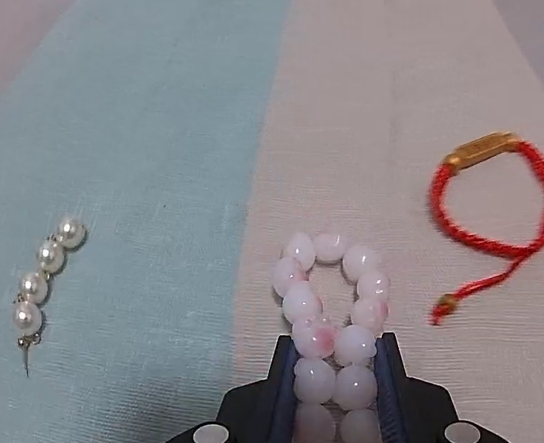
**How far from the camera would you say the point at 173,215 is in mm? Just the number.**
165

**How far from the camera would you say the point at 402,35 is in mm? Just the number.**
237

**How far from the camera would you say the point at 188,262 is in mm? Just the number.**
153

**How far from the camera would you say the point at 98,165 is in mm? Just the number.**
180

**How far from the camera would you say the point at 85,342 is in mm? Just the number.**
137

**How far from the camera would you say the point at 20,376 is in mm? Just the number.**
130

